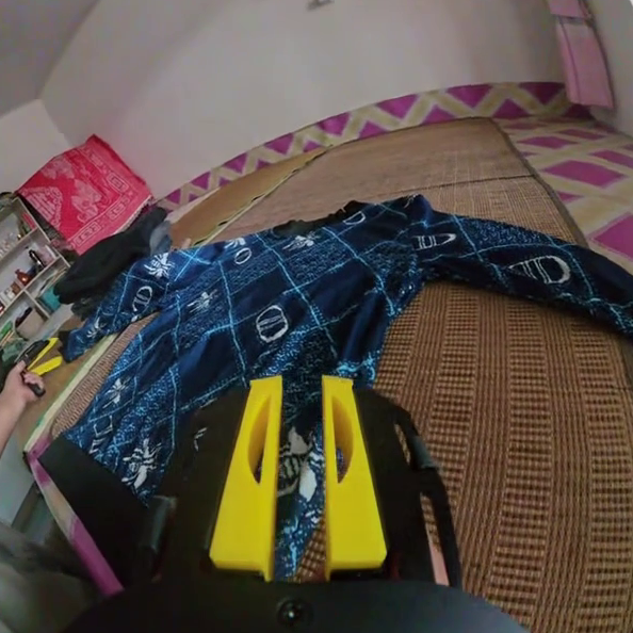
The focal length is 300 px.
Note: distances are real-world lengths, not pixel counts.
| direct distance the point at (479,227)–the point at (114,263) | 0.780 m |
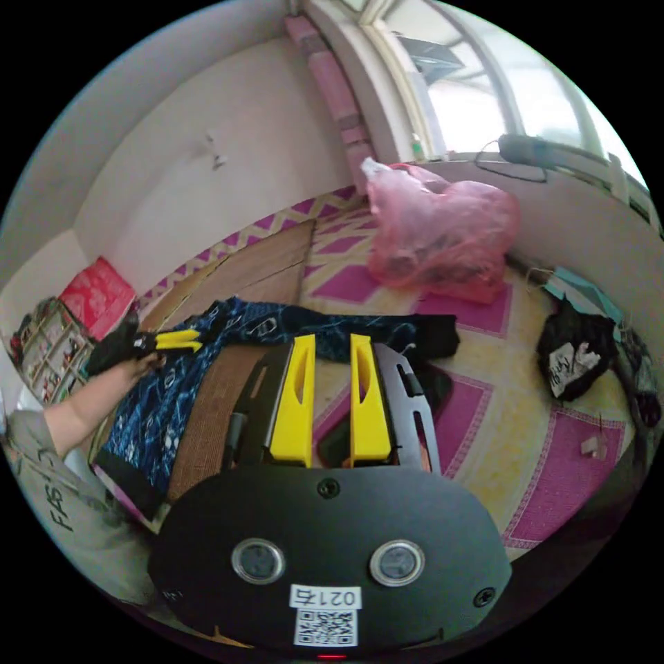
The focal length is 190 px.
| direct distance the point at (500,330)–the point at (352,186) | 1.808 m |
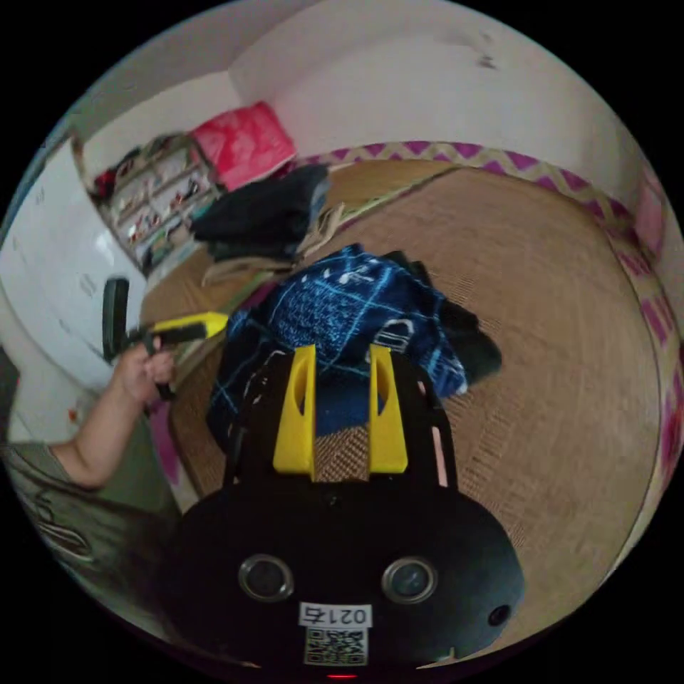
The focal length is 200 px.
| direct distance the point at (326,470)–the point at (220,182) | 2.578 m |
